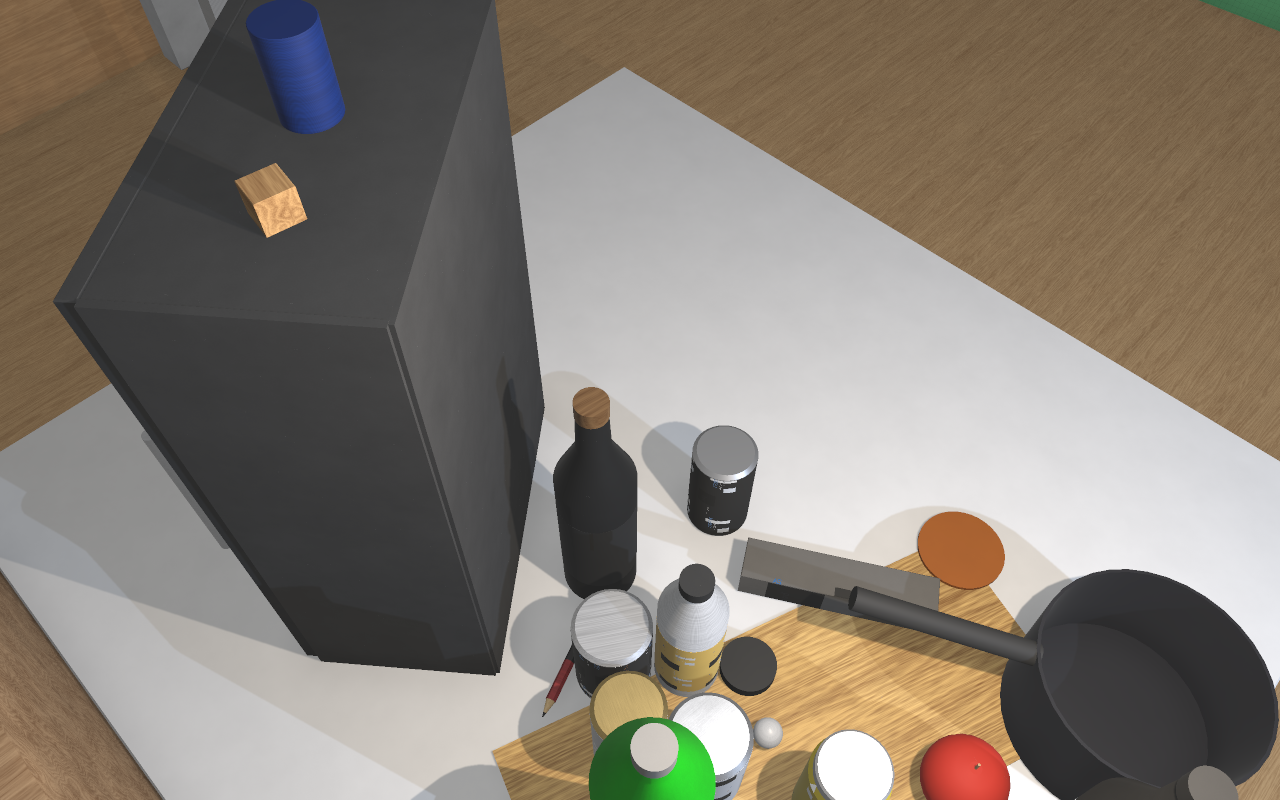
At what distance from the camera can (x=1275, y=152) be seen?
2.406 metres

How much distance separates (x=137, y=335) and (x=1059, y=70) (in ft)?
8.595

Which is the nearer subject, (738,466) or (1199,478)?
(738,466)

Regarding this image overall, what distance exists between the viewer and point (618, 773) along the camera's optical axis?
25.08 inches

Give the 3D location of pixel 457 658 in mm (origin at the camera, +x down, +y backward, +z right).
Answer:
(246, -925, -174)

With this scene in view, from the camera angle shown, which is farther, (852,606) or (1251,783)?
(1251,783)

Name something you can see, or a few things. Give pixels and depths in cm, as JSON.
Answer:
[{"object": "cylinder", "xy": [296, 65], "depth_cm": 58.2}, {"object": "coaster", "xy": [961, 550], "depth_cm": 103.2}]

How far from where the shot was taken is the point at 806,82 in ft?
8.382

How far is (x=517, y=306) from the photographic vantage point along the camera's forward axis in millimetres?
911

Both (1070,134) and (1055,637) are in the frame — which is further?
(1070,134)

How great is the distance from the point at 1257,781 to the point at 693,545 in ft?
3.677

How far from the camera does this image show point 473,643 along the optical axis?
890mm

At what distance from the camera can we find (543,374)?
3.852 ft

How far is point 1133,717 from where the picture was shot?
929mm

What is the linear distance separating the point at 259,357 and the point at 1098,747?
81.8 cm

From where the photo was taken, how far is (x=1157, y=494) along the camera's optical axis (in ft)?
3.552

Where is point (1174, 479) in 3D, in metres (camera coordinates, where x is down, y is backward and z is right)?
(0.090, -1.094, 0.602)

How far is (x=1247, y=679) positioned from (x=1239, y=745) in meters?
0.058
